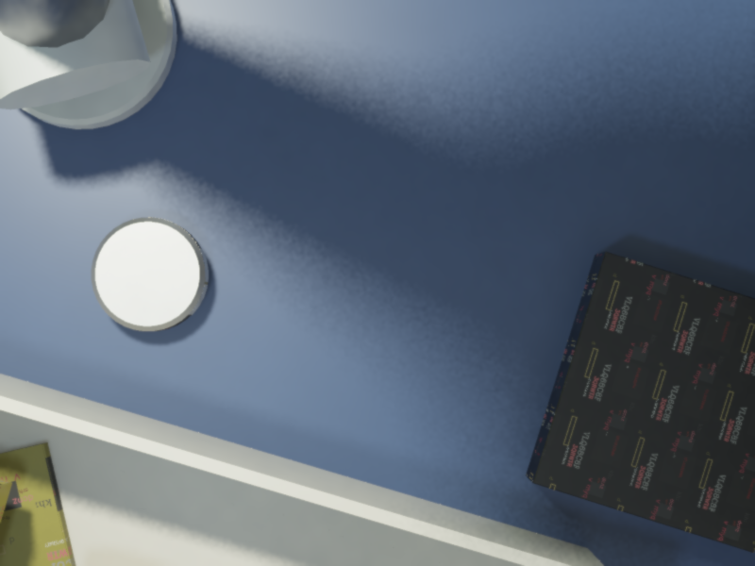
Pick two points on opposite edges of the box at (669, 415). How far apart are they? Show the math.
Actual span ≈ 17.4 cm
Opposite edges: (638, 516), (711, 285)
Span in pixels = √((711 - 638)² + (516 - 285)²) = 242 px
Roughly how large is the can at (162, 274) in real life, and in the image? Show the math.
Actual span ≈ 8.6 cm
Opposite edges: (92, 274), (208, 274)
Span in pixels = 208 - 92 = 116 px
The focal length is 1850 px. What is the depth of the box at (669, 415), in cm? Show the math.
Distance = focal length · actual span / span in pixels = 1850 · 17.4 / 242 = 133.0 cm
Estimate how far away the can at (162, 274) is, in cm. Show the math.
Distance = focal length · actual span / span in pixels = 1850 · 8.6 / 116 = 137.2 cm
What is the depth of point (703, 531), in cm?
133.5
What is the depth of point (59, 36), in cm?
117.9
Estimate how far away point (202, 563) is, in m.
1.400
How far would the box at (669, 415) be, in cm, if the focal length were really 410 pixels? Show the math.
Distance = focal length · actual span / span in pixels = 410 · 17.4 / 242 = 29.5 cm
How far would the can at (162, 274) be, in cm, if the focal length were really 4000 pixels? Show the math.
Distance = focal length · actual span / span in pixels = 4000 · 8.6 / 116 = 296.6 cm
